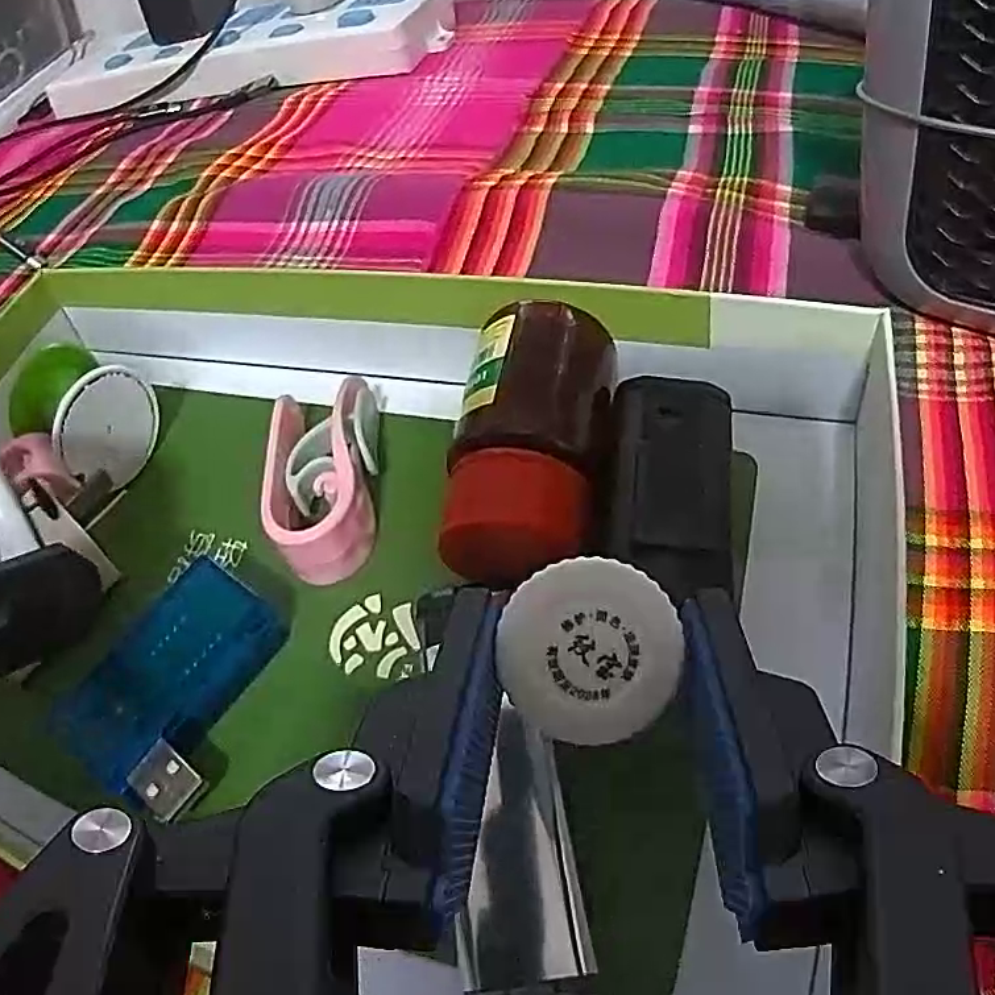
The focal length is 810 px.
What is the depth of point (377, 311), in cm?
19.0
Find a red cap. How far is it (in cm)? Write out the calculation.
Location: (511, 505)
Edges: (444, 510), (589, 526)
Size in the image = sqrt((589 - 444)^2 + (526 - 510)^2) = 146 px
Physical size ≈ 2.7 cm
Depth = focal length * physical size / size in the image = 810 * 2.7 / 146 = 15.0 cm
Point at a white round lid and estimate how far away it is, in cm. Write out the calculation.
Location: (585, 642)
Edges: (590, 558), (590, 745)
Size in the image = 745 - 558 = 187 px
Physical size ≈ 2.7 cm
Depth = focal length * physical size / size in the image = 810 * 2.7 / 187 = 11.7 cm
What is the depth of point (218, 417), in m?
0.203
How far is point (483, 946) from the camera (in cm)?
10.5
